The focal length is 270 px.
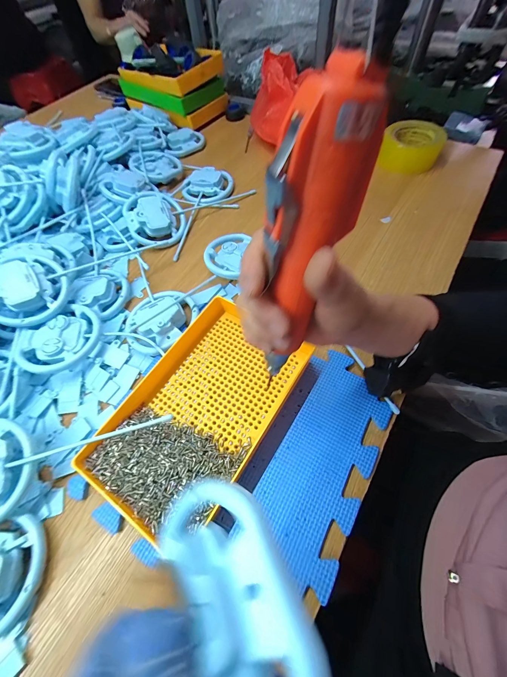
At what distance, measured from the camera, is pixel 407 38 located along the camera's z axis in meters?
0.860

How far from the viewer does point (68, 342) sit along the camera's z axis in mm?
355

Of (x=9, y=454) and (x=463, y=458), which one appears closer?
(x=9, y=454)

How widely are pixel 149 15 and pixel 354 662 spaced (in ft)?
6.879

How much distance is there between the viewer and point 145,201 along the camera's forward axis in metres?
0.469

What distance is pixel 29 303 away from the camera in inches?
14.16

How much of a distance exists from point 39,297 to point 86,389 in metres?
0.139

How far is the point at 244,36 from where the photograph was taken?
84.7cm

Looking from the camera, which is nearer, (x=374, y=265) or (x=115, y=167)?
(x=374, y=265)

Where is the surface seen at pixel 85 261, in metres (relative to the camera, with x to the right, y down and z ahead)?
(-0.281, -0.129, 0.448)

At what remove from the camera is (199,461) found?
271 millimetres

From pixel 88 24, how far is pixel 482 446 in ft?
7.094

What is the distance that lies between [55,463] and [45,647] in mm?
154

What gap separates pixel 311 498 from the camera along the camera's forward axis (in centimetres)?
26.9

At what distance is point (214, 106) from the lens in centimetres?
72.6

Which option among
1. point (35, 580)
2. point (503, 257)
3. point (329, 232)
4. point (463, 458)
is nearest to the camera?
point (329, 232)

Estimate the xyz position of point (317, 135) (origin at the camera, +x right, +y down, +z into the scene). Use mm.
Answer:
(25, -80, 105)

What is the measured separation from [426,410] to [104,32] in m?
2.015

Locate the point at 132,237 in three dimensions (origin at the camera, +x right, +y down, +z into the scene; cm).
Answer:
(-21.2, -17.7, 46.9)

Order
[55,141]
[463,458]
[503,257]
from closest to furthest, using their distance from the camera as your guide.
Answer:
[463,458]
[55,141]
[503,257]

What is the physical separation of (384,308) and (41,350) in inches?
15.64

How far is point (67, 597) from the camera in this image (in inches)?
9.93

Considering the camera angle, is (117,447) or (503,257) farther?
(503,257)
